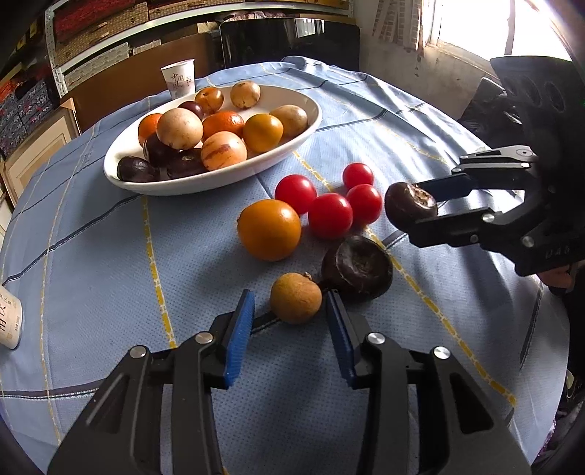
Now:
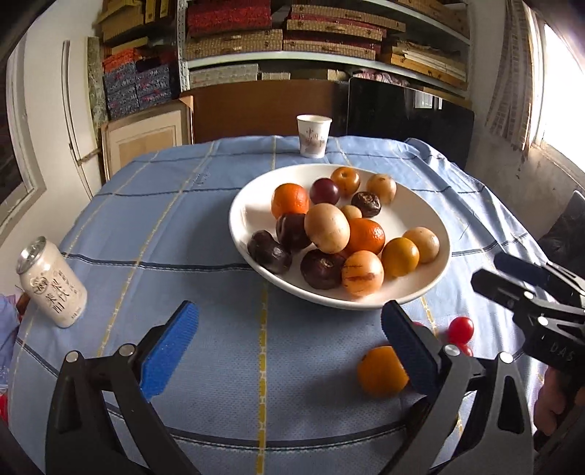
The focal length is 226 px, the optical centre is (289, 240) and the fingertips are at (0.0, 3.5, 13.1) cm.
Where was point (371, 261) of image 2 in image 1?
[224, 136]
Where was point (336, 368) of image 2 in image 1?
[224, 249]
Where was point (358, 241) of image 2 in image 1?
[213, 130]
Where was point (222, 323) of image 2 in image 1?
[117, 255]
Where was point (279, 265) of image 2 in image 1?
[143, 175]
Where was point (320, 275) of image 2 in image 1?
[183, 169]
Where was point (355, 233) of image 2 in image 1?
[209, 125]
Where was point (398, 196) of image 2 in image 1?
[264, 95]
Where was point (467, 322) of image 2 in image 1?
[362, 167]
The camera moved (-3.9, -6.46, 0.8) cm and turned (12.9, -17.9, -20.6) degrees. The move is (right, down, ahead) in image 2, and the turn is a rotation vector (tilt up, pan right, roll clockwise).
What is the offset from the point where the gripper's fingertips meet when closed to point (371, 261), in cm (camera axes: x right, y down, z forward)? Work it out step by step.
Match in image 1: (224, 136)
Lens distortion: too large to triangulate
Estimated depth ≈ 17.1 cm
Right of the camera ≈ 6.5 cm
Down from the camera ≈ 1.7 cm
Offset = (right, down, depth) - fingertips = (6.5, 1.7, 17.1) - (0.0, 3.5, 13.1) = (6.5, -1.8, 4.0) cm
Between the fingers? no
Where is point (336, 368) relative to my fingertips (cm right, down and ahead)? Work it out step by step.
Match in image 1: (224, 249)
Lens distortion: too large to triangulate
Estimated depth ≈ 14.9 cm
Right of the camera ≈ 3.6 cm
Down from the camera ≈ 9.7 cm
Offset = (right, down, depth) - fingertips = (3.6, 9.7, 14.9) - (0.0, 3.5, 13.1) = (3.6, 6.2, 1.8) cm
Between the fingers? no
